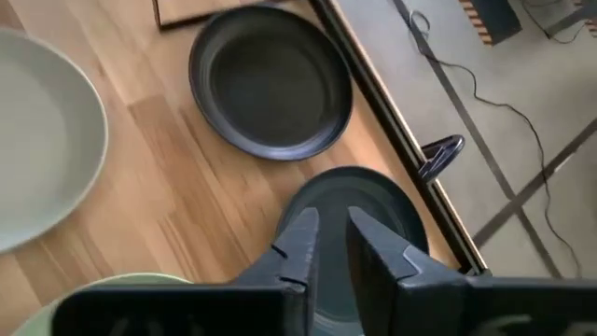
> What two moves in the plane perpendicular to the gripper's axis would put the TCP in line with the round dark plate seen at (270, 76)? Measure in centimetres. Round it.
To center the round dark plate seen at (270, 76) on the tool axis, the gripper moves 5 cm left and 3 cm up.
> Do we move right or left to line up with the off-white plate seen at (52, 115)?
My answer: left.
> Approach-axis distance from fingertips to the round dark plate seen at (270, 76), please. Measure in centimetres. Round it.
The round dark plate seen at (270, 76) is 29 cm ahead.
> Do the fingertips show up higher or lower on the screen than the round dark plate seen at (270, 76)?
The fingertips are lower in the photo.
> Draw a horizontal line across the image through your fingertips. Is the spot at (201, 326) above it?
No.
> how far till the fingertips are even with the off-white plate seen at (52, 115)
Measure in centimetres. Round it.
Approx. 18 cm.
